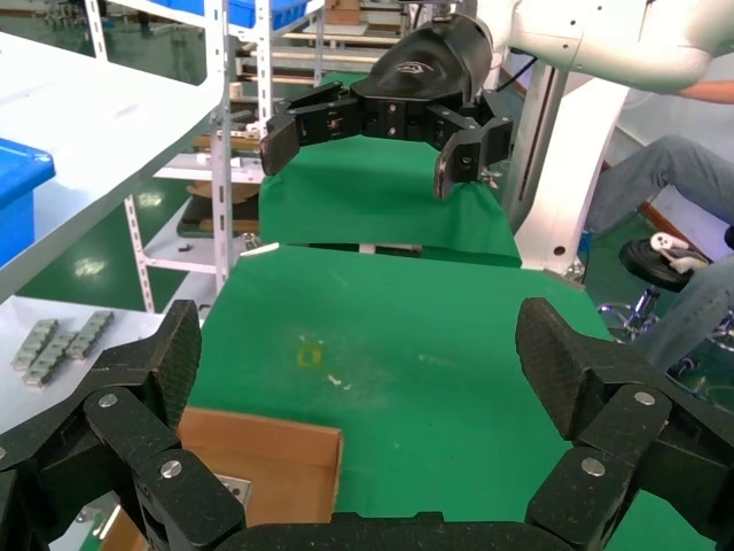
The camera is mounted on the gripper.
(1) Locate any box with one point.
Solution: (258, 460)
